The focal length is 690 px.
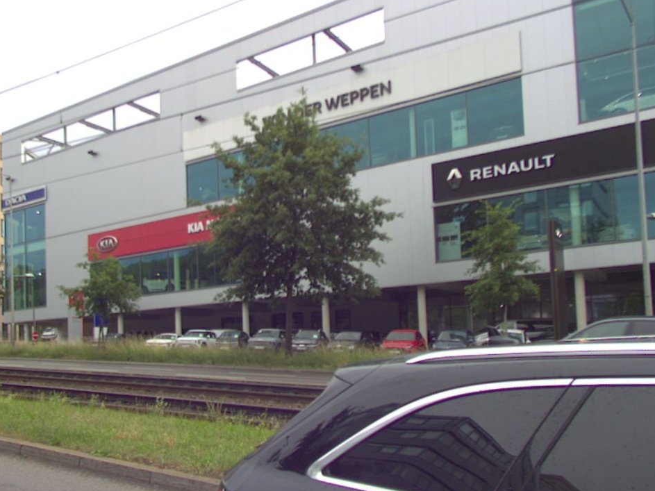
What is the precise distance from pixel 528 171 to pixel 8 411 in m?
29.9

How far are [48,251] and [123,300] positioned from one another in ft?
75.0

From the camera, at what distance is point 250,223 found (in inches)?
1113

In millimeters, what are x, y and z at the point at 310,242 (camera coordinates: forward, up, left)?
(27919, 127, 757)

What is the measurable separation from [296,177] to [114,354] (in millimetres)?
13833

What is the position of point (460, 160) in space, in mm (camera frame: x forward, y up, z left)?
(37156, 4155, -6601)

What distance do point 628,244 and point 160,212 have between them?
1164 inches

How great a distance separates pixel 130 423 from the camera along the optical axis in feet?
29.0

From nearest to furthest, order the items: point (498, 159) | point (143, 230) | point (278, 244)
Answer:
point (278, 244) < point (498, 159) < point (143, 230)

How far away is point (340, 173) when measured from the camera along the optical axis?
99.6 feet

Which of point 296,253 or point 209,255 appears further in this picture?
point 209,255

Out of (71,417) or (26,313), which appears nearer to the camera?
(71,417)

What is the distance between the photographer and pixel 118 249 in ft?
165

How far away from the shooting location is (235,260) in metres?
30.4

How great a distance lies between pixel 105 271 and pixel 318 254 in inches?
553

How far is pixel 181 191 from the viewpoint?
47.8m

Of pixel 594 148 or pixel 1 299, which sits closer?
pixel 594 148

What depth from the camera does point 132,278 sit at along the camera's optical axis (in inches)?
1413

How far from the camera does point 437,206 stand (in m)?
37.7

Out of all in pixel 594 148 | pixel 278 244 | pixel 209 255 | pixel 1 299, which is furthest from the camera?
pixel 1 299

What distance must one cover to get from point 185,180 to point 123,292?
13.0 m

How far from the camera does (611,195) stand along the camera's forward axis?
33.5m

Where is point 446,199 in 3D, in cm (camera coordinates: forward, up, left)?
(3742, 225, -603)
